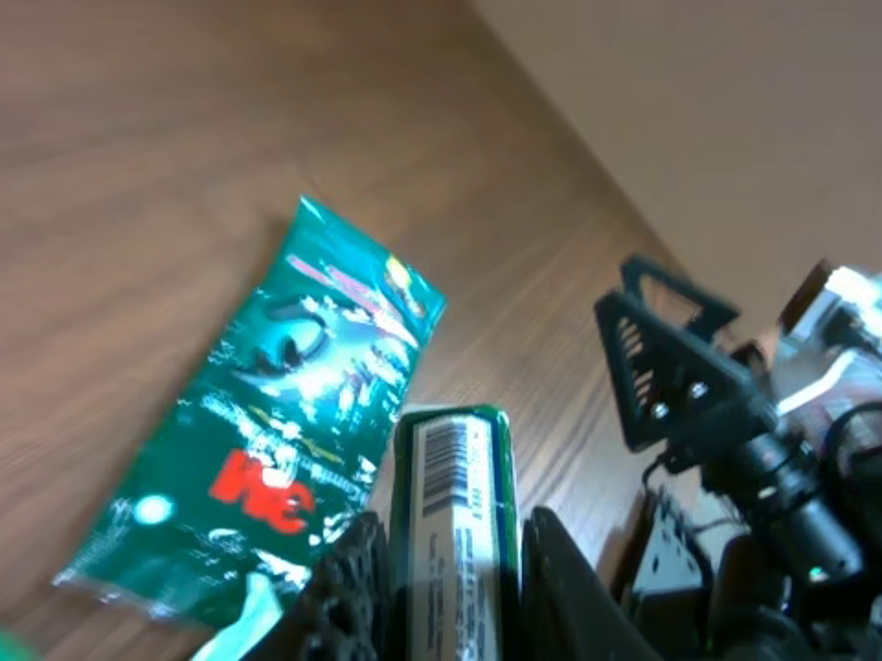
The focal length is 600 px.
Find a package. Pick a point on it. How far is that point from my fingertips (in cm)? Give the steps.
Where the fingertips would meet: pixel (453, 542), depth ≈ 9.5 cm
Package: pixel (239, 498), depth ≈ 33.4 cm
Forward = object depth - fingertip depth = 33.4 - 9.5 = 23.9 cm
Right of the fingertips ≈ -12.2 cm
Down from the fingertips ≈ 6.0 cm
Distance = √(forward² + right² + down²) = √(23.9² + (-12.2)² + 6.0²) = 27.5 cm
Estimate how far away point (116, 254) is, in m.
0.369
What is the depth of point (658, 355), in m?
0.295
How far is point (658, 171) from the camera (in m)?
0.815
